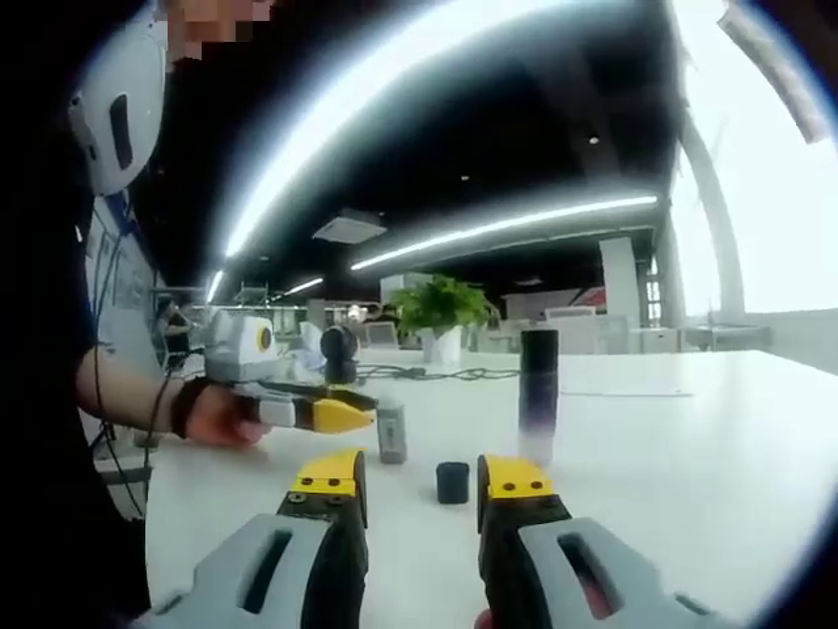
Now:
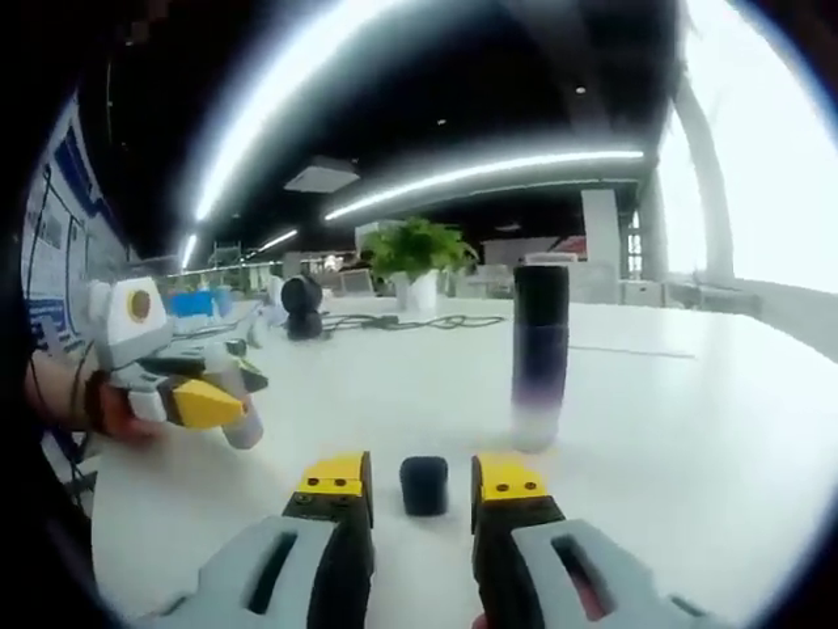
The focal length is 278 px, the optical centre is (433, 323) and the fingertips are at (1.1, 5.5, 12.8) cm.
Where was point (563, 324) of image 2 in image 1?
[556, 370]
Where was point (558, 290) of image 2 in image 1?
[551, 344]
